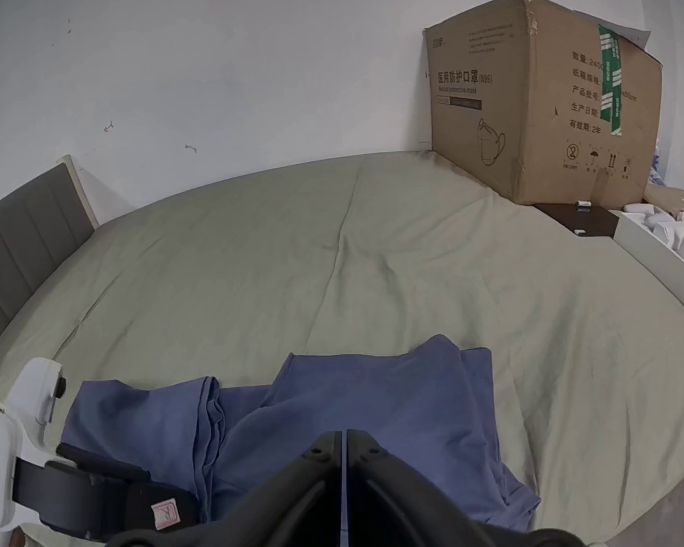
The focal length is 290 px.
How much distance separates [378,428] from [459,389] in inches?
2.95

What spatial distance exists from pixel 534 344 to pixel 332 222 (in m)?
0.409

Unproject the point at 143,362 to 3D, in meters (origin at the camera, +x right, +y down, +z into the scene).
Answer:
(-0.260, 0.108, 0.315)

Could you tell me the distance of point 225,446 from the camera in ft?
0.657

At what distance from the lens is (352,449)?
82mm

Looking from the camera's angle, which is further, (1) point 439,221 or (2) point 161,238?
(2) point 161,238

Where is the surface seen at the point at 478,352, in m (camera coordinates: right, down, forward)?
(0.131, 0.073, 0.254)

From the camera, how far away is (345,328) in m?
0.326

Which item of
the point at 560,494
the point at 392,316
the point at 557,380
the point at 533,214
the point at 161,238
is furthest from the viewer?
the point at 161,238

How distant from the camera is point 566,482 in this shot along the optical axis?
147 mm

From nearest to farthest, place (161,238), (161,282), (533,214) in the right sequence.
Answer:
(161,282)
(533,214)
(161,238)

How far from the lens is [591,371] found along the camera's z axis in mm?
226

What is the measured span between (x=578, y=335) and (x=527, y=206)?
1.343 ft

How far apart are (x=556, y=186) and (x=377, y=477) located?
0.759 m

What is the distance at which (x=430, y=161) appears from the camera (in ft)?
3.018

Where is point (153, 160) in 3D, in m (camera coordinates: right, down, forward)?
(-0.750, -0.481, 0.982)

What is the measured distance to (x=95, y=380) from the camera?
0.293 m

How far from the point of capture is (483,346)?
11.01 inches

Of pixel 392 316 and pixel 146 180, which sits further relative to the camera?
pixel 146 180

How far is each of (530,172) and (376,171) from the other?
0.436 m

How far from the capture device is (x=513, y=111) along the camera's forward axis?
0.530 metres

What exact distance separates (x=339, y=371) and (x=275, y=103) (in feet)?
3.357

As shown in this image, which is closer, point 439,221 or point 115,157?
point 439,221
